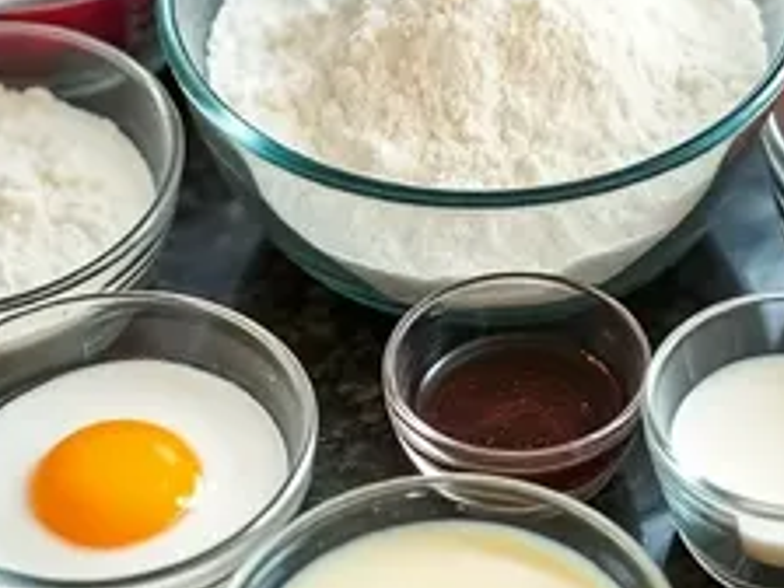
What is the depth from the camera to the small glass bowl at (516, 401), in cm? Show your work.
Opposite edges: (381, 379), (645, 379)
Physical span across the line of sight ≈ 9.8 cm
Span in the image = 645 - 381 = 264 px
Focal length ≈ 2730 px
Distance from the camera = focal length × physical span / span in the image = 2730 × 9.8 / 264 = 101.3 cm
